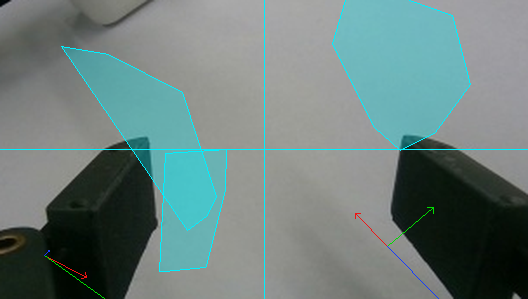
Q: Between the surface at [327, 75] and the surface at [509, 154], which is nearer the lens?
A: The surface at [509, 154]
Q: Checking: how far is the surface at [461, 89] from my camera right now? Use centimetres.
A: 19.3 centimetres
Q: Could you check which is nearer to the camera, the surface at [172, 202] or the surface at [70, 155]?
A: The surface at [172, 202]
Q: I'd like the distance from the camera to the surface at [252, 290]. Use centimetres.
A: 15.3 centimetres
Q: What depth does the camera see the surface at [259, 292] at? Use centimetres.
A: 15.2 centimetres
